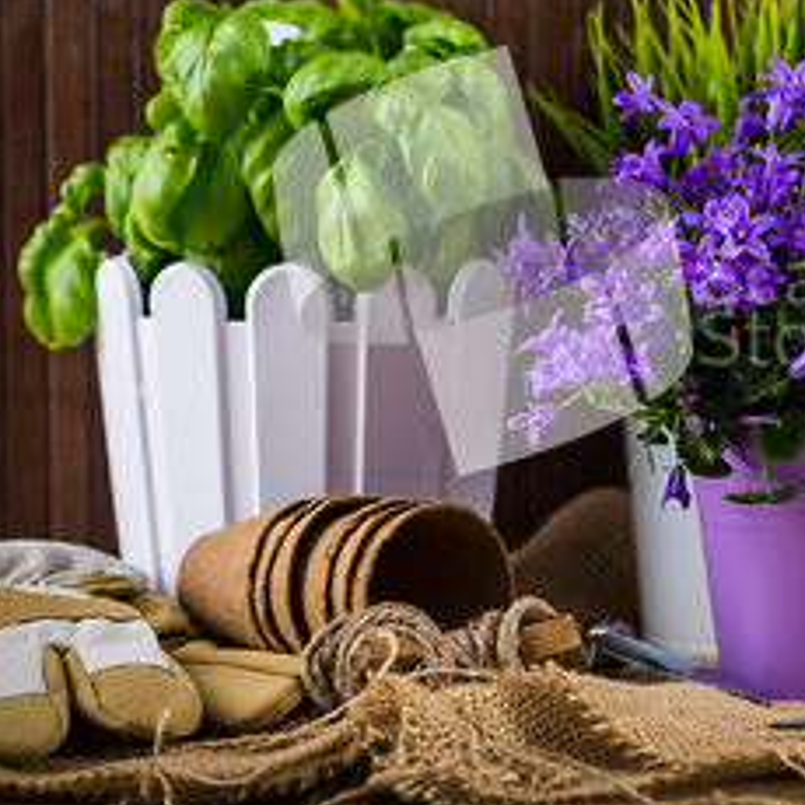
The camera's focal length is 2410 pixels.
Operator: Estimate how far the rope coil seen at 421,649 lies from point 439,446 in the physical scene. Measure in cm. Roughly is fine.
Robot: 17
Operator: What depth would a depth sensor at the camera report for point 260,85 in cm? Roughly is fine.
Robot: 104
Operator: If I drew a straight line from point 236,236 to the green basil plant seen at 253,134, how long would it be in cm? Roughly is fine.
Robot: 4
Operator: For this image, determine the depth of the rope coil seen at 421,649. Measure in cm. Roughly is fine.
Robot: 89
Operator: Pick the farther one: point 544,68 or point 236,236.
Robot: point 544,68
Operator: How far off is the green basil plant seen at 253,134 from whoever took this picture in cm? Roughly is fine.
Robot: 103
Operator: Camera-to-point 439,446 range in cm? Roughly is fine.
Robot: 105
